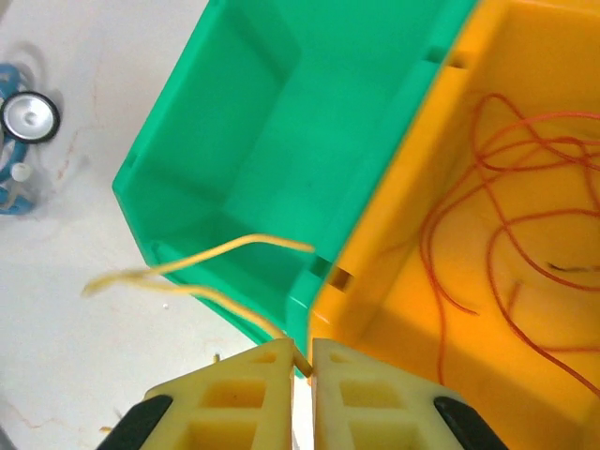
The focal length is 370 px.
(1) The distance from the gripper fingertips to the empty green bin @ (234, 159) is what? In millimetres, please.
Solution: 166 millimetres
